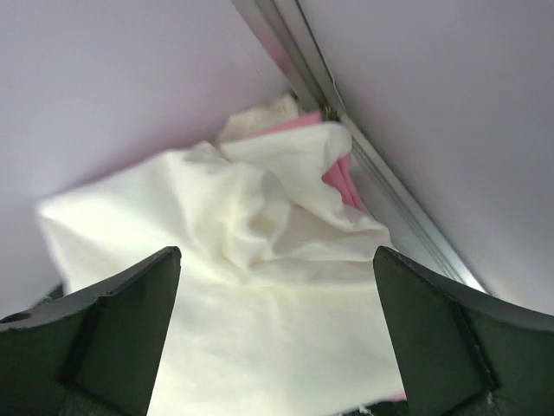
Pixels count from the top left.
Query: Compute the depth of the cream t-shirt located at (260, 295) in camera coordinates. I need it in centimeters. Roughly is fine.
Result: Approximately 22 centimeters
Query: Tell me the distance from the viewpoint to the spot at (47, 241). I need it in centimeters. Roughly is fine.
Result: Approximately 31 centimeters
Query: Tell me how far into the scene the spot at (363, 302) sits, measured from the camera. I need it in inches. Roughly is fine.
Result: Approximately 9 inches
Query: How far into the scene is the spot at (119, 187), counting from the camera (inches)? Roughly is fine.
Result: Approximately 9 inches
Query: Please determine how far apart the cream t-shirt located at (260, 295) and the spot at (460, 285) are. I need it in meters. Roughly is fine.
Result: Approximately 0.14 meters
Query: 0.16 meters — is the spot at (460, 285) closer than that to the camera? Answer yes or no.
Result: Yes
